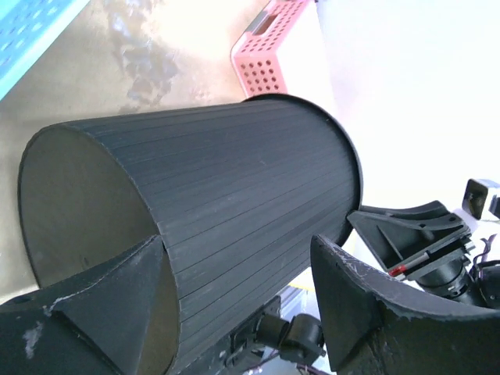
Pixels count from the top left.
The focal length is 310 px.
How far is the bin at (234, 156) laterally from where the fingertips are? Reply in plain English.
The arm's lateral step to align the jaws with the bin at (234, 156) is 0.2 in left.
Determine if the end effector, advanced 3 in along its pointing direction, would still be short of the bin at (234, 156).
Yep
